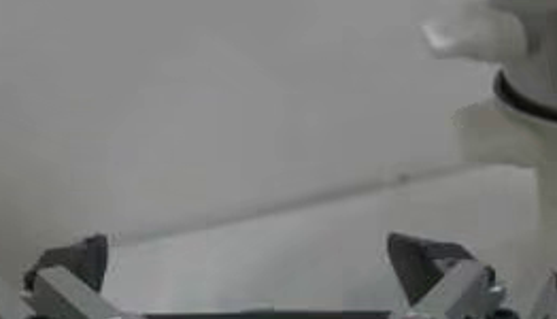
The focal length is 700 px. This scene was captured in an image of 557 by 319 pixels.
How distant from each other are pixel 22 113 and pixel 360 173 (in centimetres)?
35.9

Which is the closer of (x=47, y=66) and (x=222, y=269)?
(x=222, y=269)

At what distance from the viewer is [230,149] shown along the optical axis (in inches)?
28.59

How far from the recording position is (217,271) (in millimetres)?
634

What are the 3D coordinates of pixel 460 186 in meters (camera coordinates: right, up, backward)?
(0.170, -0.023, -0.688)

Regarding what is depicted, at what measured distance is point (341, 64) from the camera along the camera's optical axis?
2.284ft

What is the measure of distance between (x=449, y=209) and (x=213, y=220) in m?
0.246

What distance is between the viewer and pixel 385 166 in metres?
0.729

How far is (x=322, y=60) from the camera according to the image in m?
0.695

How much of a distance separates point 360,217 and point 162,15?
274mm

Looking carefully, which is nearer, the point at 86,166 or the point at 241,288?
the point at 241,288

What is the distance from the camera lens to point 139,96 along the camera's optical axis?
0.710m

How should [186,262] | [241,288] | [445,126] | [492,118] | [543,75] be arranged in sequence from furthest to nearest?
1. [445,126]
2. [186,262]
3. [241,288]
4. [492,118]
5. [543,75]

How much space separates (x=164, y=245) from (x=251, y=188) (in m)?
0.107

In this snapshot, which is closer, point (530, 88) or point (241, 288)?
point (530, 88)

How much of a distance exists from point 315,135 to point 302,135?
13mm

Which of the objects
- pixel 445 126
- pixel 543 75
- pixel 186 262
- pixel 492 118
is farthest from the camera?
pixel 445 126

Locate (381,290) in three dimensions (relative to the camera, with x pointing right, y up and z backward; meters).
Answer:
(0.075, -0.096, -0.542)

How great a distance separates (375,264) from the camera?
58.1 cm

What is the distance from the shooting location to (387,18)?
680mm

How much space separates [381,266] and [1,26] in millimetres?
442

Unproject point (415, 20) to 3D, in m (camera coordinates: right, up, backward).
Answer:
(0.131, 0.135, -0.681)

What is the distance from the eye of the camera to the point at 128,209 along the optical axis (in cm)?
74.9
